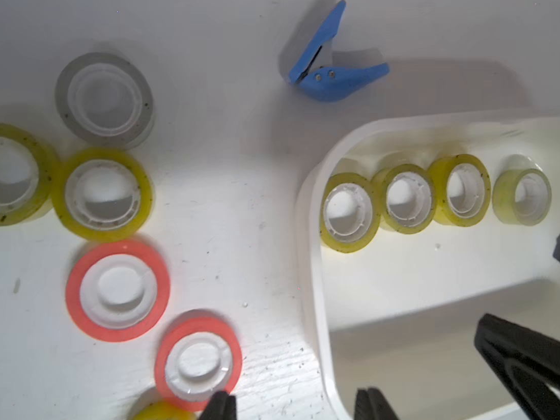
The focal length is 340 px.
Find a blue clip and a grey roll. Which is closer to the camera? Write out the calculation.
Blue clip: pixel (335, 79), depth ~ 21.3 cm
Grey roll: pixel (67, 94), depth ~ 17.9 cm
Depths: 17.9 < 21.3
Closer: grey roll
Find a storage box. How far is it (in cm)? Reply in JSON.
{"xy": [313, 279], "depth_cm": 16.6}
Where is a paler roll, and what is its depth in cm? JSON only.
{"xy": [504, 198], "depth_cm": 26.5}
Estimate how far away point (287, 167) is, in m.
0.229
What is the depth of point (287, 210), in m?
0.230
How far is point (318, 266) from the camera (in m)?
0.167
